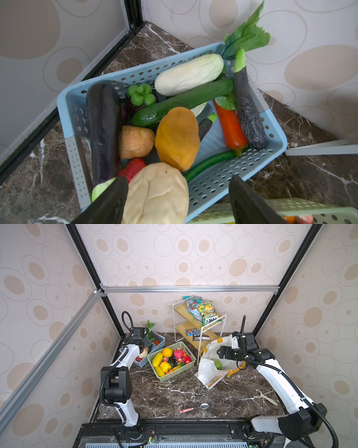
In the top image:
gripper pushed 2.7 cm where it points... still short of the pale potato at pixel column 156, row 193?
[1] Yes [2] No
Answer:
2
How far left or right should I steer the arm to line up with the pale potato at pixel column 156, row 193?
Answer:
Left by 1.9 cm
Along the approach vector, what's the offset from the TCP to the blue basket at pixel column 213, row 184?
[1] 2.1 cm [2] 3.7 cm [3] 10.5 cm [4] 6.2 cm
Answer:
4
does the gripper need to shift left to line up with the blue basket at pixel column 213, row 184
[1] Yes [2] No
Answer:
2
